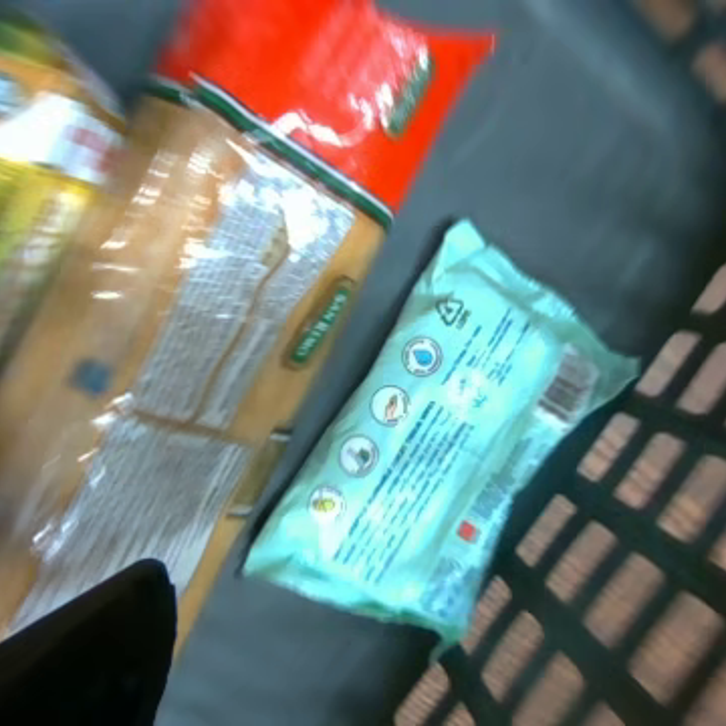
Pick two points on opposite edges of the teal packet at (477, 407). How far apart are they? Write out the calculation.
True size ≈ 13.1 cm
Edge pixels: (350, 610), (551, 290)
Size in pixels = √((551 − 350)² + (610 − 290)²) = 378 px
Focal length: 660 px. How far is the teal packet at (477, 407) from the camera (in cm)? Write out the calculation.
Distance = focal length × true size / size in pixels = 660 × 13.1 / 378 = 22.9 cm
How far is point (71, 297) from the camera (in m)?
0.171
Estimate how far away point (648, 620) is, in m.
0.175
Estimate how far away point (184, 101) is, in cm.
17.6
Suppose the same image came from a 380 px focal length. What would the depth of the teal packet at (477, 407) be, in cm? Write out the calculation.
Distance = focal length × true size / size in pixels = 380 × 13.1 / 378 = 13.2 cm
